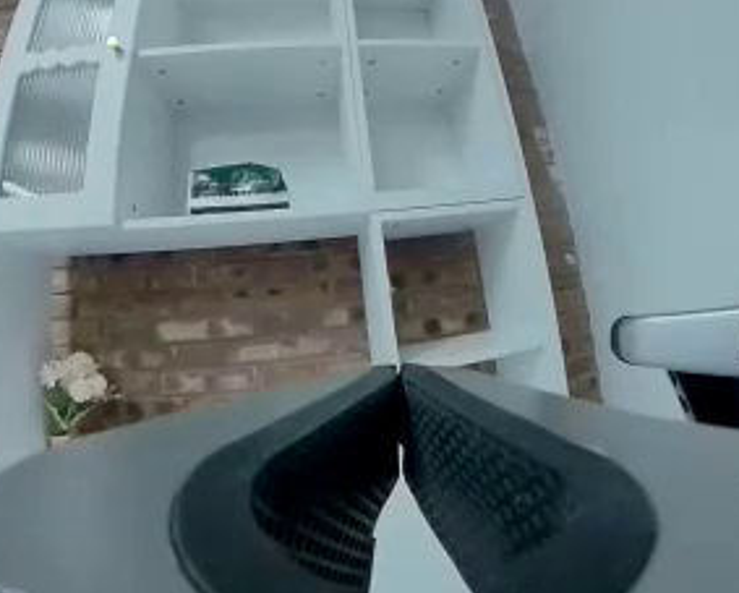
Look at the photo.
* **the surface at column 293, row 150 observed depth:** 83.7 centimetres
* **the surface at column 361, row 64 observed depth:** 67.7 centimetres
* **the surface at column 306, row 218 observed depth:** 61.4 centimetres
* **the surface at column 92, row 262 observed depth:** 83.9 centimetres
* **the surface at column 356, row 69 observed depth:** 61.7 centimetres
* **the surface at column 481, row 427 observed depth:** 8.8 centimetres
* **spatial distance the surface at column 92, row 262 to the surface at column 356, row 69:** 74.6 centimetres
